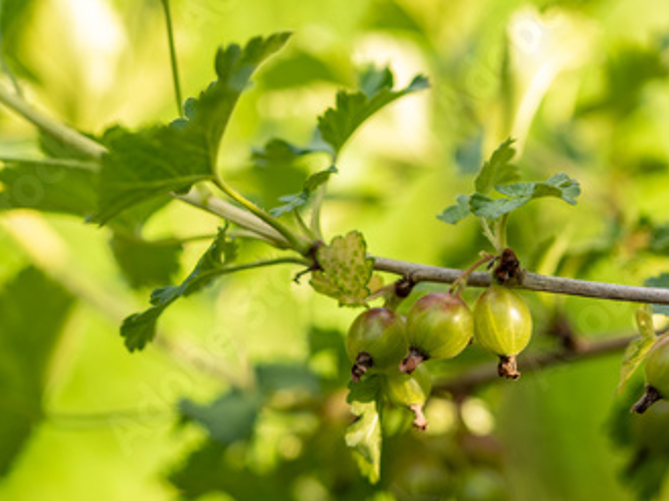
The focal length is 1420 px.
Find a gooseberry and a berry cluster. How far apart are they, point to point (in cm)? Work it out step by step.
Gooseberry: pixel (438, 328), depth ≈ 27.4 cm
Berry cluster: pixel (436, 341), depth ≈ 27.5 cm
Gap in the image plane ≈ 0.2 cm
Depth gap = 27.5 - 27.4 = 0.1 cm
Distance = √(gap in the image plane² + depth gap²) = √(0.2² + 0.1²) = 0.2 cm
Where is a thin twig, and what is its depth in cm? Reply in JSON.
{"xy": [297, 243], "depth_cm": 29.1}
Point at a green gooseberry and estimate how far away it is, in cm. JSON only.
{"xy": [503, 326], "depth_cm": 27.6}
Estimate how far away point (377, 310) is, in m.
0.28
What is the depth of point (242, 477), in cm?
42.0
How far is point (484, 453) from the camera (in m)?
0.37
